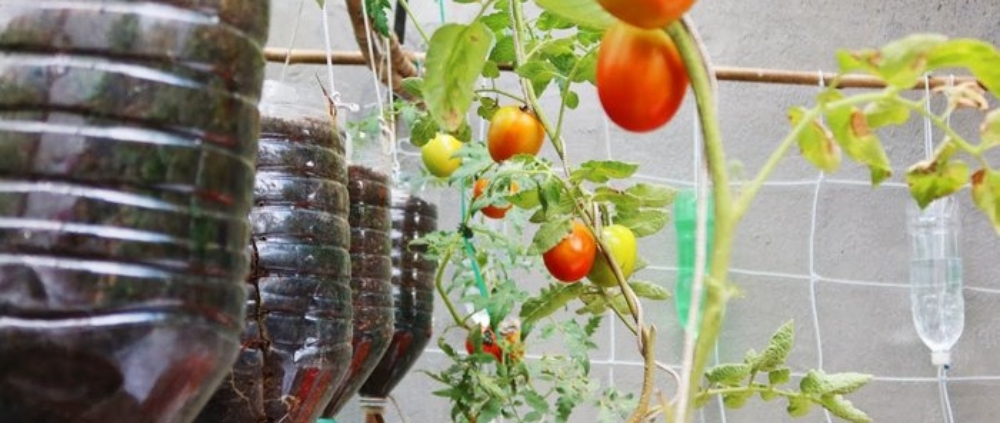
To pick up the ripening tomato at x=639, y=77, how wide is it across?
0.2 feet

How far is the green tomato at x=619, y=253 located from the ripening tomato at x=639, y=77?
1.4 feet

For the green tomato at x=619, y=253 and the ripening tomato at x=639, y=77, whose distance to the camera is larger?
The green tomato

